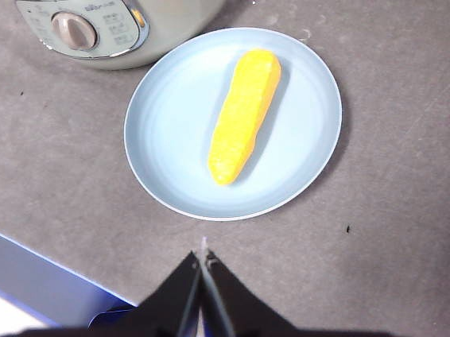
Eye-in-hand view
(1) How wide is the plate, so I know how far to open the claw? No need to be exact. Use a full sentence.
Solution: The plate is roughly 8in across.
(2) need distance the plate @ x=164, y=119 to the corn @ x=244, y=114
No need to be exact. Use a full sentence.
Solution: The segment joining the plate and the corn has a length of 4in.
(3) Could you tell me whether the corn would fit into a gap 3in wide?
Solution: yep
